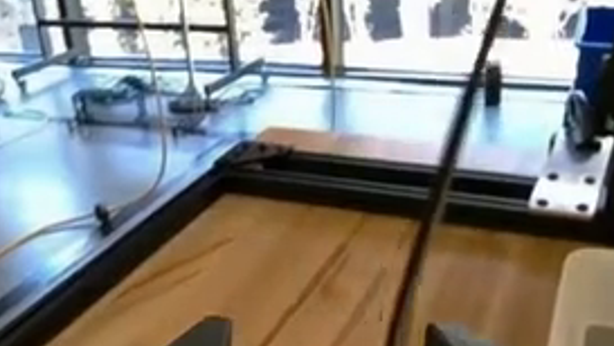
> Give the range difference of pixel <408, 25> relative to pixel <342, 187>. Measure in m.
2.60 m.
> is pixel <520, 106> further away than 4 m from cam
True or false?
False.
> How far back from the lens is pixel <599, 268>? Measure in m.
0.47 m.
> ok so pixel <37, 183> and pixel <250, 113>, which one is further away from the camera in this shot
Pixel <250, 113>.
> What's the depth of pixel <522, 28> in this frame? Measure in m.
3.03 m.
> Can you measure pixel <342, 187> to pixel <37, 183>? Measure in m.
2.27 m.
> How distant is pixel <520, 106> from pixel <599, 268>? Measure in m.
2.58 m.
